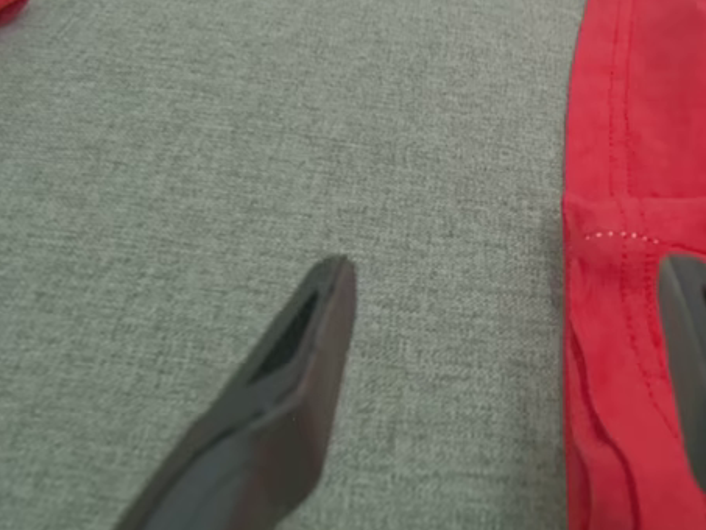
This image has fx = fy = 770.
Q: Range to pixel (379, 349)? In m, please.
A: About 0.155m
Q: I'd like the distance from the camera to pixel (622, 61). In m, please.
A: About 0.214m
Q: is pixel (270, 421) further away than 0.1m from cam
A: No
Q: If I'm looking through this camera, how far away is pixel (692, 195)? In m, please.
A: About 0.176m
Q: From the camera, how far is pixel (293, 148)? In m, please.
A: About 0.190m
Q: Which would the camera see as farther away: pixel (200, 153) or pixel (588, 459)?
A: Pixel (200, 153)
Q: Quick check: how far is pixel (622, 61) from pixel (200, 153)? In m, please.
A: About 0.122m
